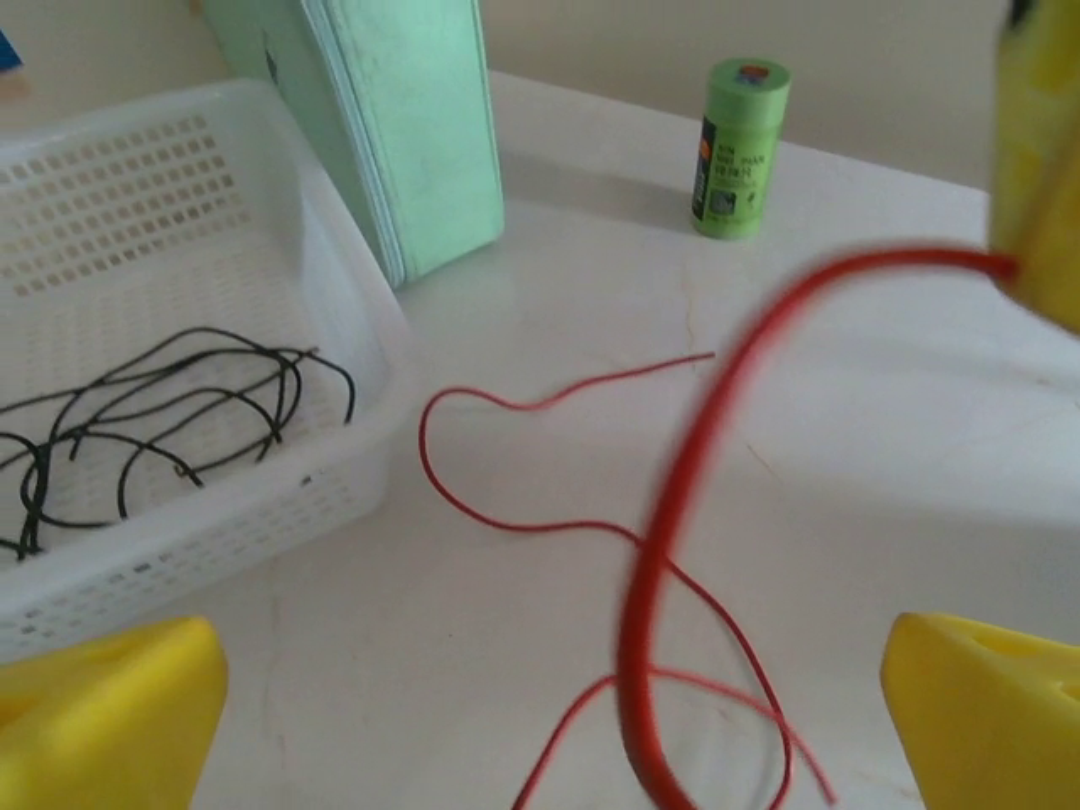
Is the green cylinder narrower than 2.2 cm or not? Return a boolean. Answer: False
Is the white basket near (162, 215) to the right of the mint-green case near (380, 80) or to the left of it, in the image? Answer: Left
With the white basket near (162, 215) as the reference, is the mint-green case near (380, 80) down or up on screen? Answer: Up
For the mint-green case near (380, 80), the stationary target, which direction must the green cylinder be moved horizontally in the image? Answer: Left
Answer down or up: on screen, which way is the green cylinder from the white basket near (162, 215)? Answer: Up
